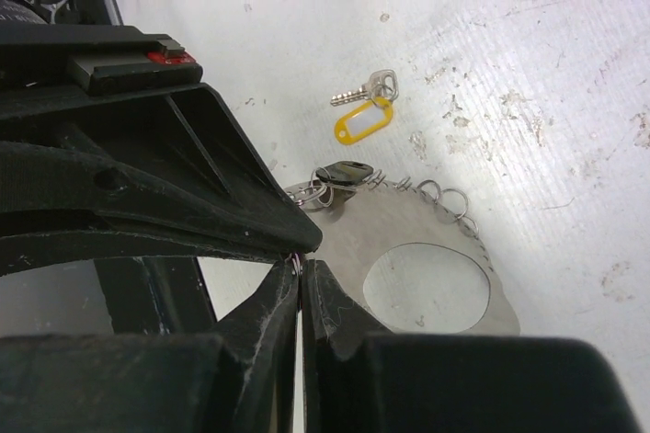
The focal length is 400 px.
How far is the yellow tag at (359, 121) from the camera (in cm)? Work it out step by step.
Actual size ~ 4.9 cm
Opposite edges: (335, 136), (391, 104)
Apparent size = sqrt((391 - 335)**2 + (136 - 104)**2) = 64 px
Depth = focal length * actual size / apparent size = 400 * 4.9 / 64 = 30.6 cm
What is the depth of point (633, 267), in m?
0.239
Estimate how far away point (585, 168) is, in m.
0.249
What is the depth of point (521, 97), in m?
0.263
